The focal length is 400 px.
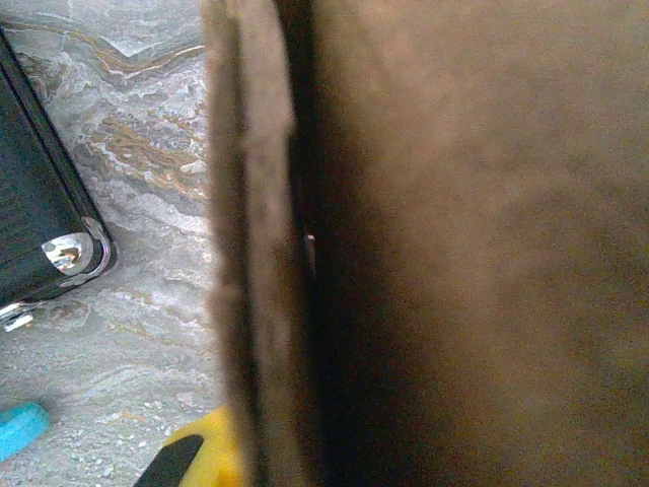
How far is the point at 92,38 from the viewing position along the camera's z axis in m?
0.250

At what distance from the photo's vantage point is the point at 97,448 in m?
0.229

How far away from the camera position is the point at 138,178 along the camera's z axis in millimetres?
247

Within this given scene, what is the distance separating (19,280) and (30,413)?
8.4cm

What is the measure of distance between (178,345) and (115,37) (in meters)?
0.200

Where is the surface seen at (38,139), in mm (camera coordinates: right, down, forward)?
(-142, -51, 192)

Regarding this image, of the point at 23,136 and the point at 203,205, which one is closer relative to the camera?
the point at 23,136

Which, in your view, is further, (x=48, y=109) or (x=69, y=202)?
(x=48, y=109)

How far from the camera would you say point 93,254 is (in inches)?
7.62

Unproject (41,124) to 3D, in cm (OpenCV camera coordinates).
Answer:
(-15.1, -6.3, 20.5)

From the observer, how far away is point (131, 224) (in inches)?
9.61

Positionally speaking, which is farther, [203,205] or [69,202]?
[203,205]

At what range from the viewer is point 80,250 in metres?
0.184

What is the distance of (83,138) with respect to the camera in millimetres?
244

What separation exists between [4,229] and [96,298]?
0.074 metres

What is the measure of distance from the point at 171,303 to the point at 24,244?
8.7cm

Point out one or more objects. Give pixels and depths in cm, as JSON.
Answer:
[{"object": "black case", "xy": [41, 233], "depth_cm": 17.5}]

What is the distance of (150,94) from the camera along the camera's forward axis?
253 millimetres
